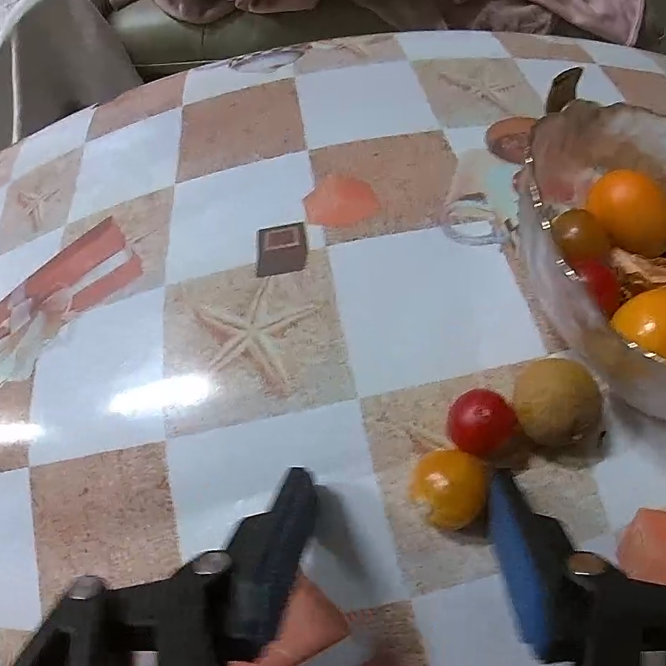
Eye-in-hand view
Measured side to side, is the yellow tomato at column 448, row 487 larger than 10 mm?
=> Yep
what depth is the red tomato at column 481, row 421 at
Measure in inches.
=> Roughly 4.7 in from the viewpoint.
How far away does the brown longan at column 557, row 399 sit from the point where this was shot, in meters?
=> It's 0.116 m away.
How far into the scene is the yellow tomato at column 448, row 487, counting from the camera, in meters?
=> I'd estimate 0.110 m.
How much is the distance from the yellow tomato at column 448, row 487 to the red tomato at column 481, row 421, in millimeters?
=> About 21 mm apart.
